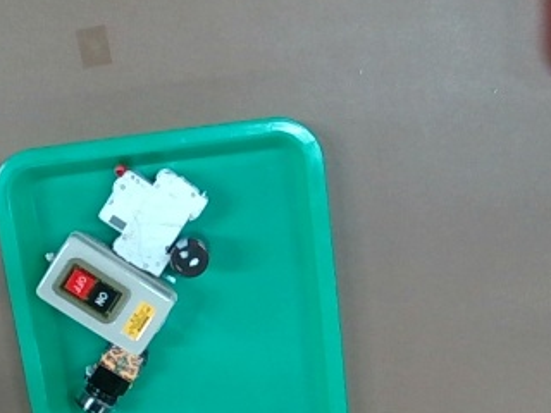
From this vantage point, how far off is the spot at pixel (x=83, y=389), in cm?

~55.5 centimeters

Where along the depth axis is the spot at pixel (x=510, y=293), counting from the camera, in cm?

~59.5 centimeters

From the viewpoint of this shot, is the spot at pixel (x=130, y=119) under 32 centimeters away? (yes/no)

No

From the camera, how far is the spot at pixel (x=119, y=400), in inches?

~22.1 inches

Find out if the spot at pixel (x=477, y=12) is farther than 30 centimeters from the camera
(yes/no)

Yes

